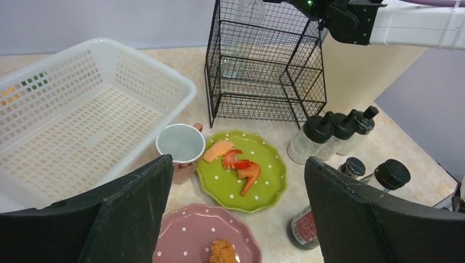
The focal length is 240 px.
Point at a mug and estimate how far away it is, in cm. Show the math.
Position in the image: (180, 142)
Edge pixels: (177, 124), (186, 180)
Apparent size = √((186 − 177)² + (180 − 124)²) = 57 px
Actual size ≈ 10.5 cm
Distance from the camera = focal length × actual size / apparent size = 240 × 10.5 / 57 = 44.2 cm
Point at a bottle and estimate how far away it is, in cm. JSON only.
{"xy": [315, 132], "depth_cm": 49.0}
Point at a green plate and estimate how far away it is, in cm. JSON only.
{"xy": [221, 183], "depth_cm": 47.3}
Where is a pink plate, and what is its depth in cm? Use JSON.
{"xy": [197, 224], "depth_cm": 41.1}
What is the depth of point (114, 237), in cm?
8.2
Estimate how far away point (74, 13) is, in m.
0.577
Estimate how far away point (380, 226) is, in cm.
6.9
